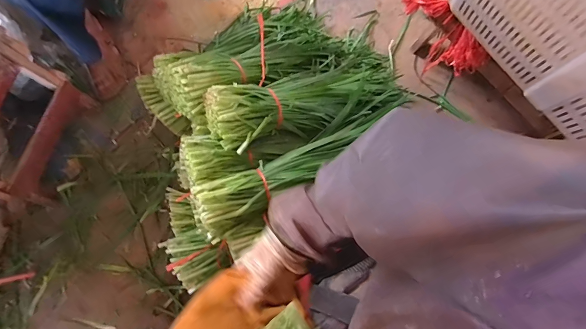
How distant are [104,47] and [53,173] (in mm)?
395

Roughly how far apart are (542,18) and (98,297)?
1.116m

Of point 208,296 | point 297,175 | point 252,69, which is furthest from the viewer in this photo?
point 252,69

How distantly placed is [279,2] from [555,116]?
2.815 feet

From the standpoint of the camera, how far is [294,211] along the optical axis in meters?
0.421

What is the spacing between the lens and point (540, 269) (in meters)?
0.160

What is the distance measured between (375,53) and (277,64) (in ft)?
1.275

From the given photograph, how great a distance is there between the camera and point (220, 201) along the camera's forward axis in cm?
56.2

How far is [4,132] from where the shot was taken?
1.028 meters

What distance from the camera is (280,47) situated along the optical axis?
2.721 ft

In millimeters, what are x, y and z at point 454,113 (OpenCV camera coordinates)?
(473, -150, 1005)

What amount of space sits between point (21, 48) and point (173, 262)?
0.548m

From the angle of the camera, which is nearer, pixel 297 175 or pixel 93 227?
pixel 297 175

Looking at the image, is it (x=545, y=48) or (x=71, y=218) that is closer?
(x=545, y=48)

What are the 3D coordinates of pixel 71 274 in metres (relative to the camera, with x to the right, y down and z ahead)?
(-0.603, 0.300, 0.938)

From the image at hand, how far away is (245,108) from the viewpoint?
610mm

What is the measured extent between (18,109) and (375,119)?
1.056 metres

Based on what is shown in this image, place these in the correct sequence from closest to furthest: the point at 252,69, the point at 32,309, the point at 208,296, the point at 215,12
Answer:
the point at 208,296 < the point at 252,69 < the point at 32,309 < the point at 215,12

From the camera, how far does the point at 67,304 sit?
36.83 inches

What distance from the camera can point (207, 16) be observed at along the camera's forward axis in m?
1.110

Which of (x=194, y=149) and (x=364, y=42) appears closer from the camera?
(x=194, y=149)

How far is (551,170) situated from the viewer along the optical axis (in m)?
0.181

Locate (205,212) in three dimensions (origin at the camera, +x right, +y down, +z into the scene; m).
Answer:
(-0.141, 0.077, 0.553)
